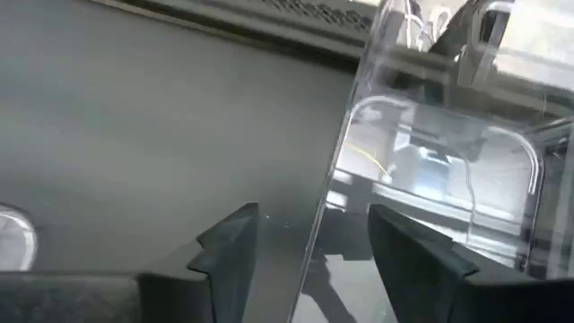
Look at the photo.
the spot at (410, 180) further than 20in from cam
No
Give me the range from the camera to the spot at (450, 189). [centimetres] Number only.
23.0
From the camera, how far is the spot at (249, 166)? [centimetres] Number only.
22.8
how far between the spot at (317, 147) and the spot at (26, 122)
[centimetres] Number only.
23.0
